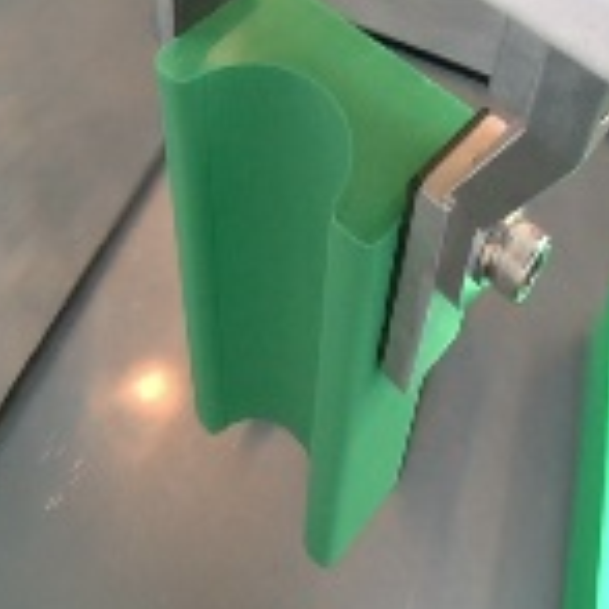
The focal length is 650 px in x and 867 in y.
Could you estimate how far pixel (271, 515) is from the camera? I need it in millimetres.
357 millimetres

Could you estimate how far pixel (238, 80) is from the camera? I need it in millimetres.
140 millimetres

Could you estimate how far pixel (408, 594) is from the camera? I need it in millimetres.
339 millimetres

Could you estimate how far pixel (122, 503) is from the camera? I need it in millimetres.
355 millimetres

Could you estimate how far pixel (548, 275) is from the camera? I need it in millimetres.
451 millimetres

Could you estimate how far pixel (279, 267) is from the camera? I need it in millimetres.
165 millimetres

